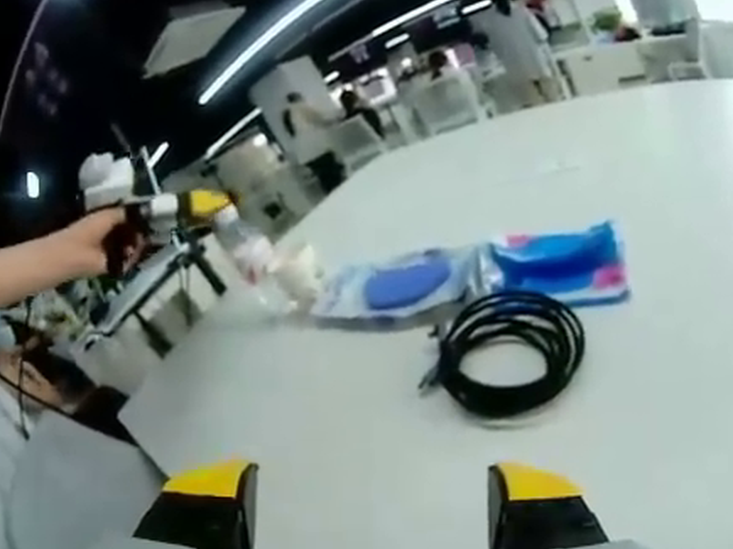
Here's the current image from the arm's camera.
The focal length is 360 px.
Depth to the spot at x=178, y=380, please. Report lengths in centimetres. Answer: 52.2 cm
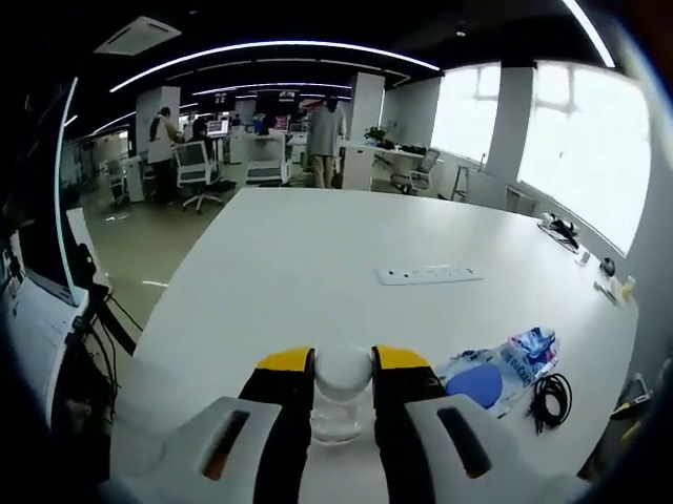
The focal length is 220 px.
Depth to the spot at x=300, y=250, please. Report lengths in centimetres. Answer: 51.0 cm
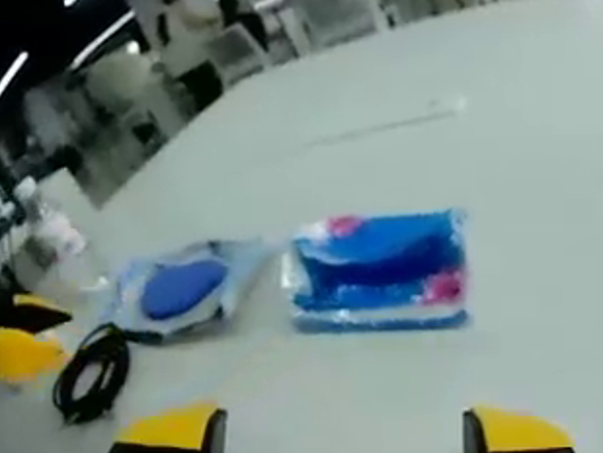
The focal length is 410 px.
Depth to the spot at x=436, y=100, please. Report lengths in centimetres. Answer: 49.6 cm
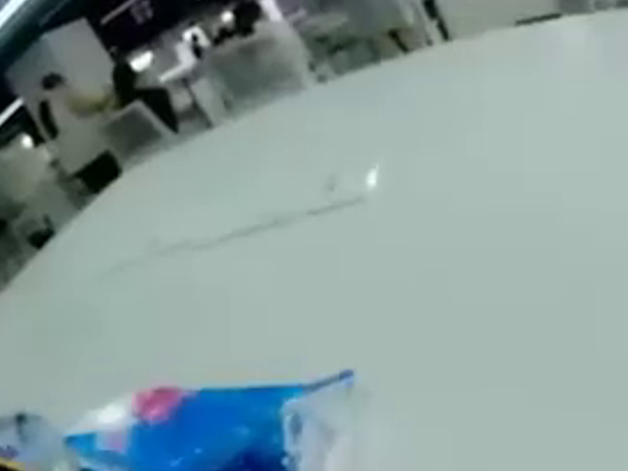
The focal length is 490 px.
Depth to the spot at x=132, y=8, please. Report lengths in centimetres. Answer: 314.4 cm
